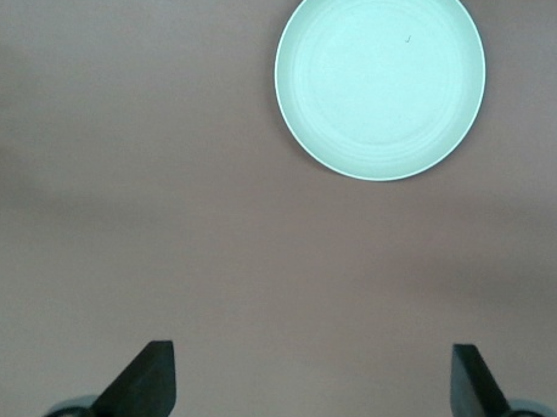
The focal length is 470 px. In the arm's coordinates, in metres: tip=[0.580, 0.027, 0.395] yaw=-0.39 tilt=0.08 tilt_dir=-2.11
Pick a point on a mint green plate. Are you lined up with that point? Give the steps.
Mint green plate: pixel (380, 72)
Spot straight below the gripper: (339, 171)
Gap right in the image ≈ 0.046 m
Gap up in the image ≈ 0.110 m
Image right, in the arm's axes = (cos(yaw), sin(yaw)) = (cos(-0.39), sin(-0.39)) = (0.925, -0.380)
Image up, in the arm's axes = (-sin(yaw), cos(yaw)) = (0.380, 0.925)
Move = gap right × image right + gap up × image up = 0.046 × (0.925, -0.380) + 0.110 × (0.380, 0.925) = (0.084, 0.084) m
Target = tip + move = (0.580, 0.027) + (0.084, 0.084) = (0.664, 0.111) m
Distance to move = √(0.084² + 0.084²) = 0.119 m
Lined up (within 0.02 m)? 0.119 ≥ 0.02, so no
